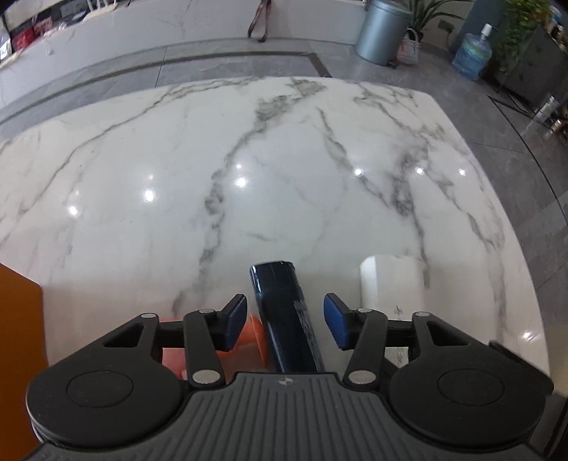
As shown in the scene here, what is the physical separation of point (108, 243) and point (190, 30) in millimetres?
1306

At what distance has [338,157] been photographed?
0.869ft

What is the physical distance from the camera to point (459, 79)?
4.366 ft

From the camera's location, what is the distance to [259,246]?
0.21 meters

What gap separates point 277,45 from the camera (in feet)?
3.51

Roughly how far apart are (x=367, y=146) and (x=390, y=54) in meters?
1.26

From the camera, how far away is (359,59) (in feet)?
3.69

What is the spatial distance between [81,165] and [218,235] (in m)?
0.19

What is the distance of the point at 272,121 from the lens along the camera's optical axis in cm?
27.6

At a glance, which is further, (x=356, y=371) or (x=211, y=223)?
(x=211, y=223)

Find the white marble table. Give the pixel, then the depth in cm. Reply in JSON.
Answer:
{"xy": [284, 177], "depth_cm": 24.4}

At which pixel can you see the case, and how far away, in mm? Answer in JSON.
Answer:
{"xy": [391, 284], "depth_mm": 194}

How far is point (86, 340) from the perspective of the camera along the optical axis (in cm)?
15.6

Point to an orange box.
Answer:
[18, 319]

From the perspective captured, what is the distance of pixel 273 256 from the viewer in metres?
0.21

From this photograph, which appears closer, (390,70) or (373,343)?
(373,343)

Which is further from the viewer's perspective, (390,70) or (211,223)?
(390,70)

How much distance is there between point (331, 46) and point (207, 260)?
1430mm

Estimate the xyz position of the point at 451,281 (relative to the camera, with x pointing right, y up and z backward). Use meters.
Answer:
(0.164, -0.045, -0.221)

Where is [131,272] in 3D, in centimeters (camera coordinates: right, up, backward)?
(-12.3, -3.0, -18.7)

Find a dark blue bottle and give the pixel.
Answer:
(284,312)
